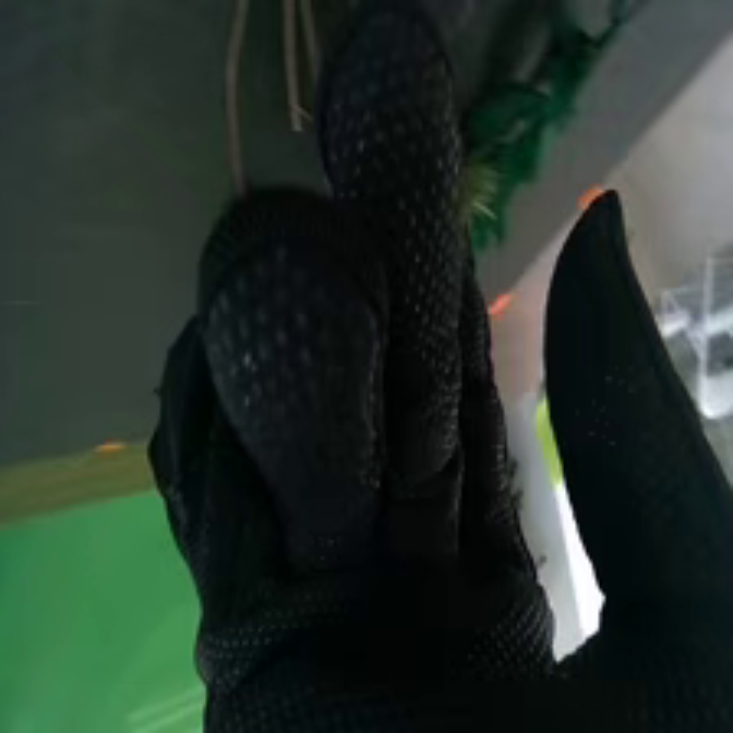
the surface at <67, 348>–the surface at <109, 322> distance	1.1 inches.
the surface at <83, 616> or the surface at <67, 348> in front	The surface at <67, 348>.
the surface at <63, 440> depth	10.6 inches.
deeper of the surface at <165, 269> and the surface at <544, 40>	The surface at <165, 269>.
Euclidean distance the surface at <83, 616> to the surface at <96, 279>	46.5 inches.
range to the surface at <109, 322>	7.6 inches.
